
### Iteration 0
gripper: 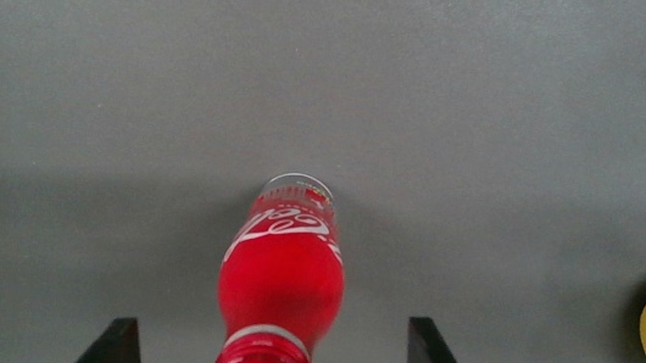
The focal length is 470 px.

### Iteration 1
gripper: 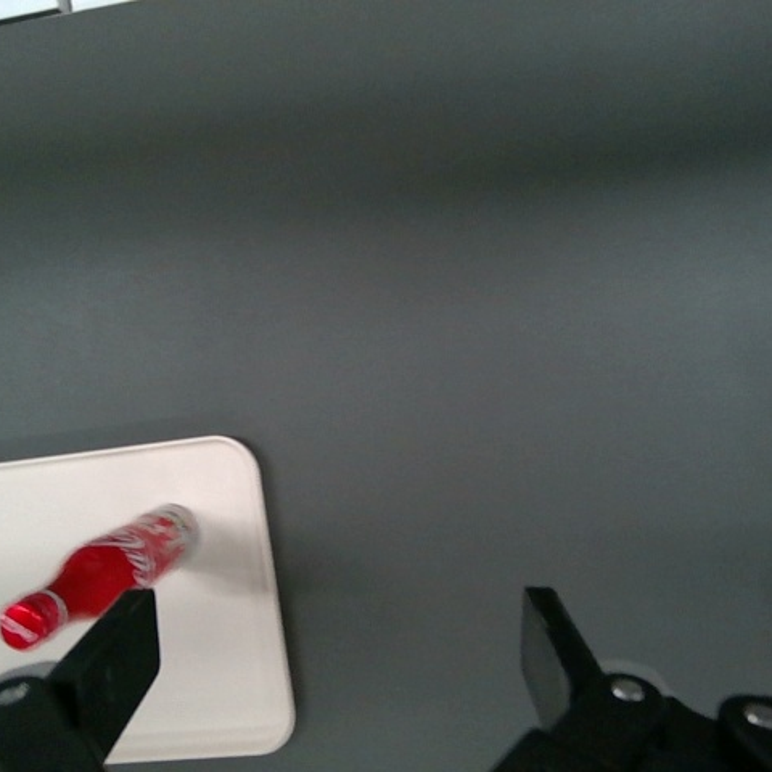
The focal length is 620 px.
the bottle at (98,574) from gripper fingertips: 29.8 cm
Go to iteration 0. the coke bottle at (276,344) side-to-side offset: 0.4 cm to the right
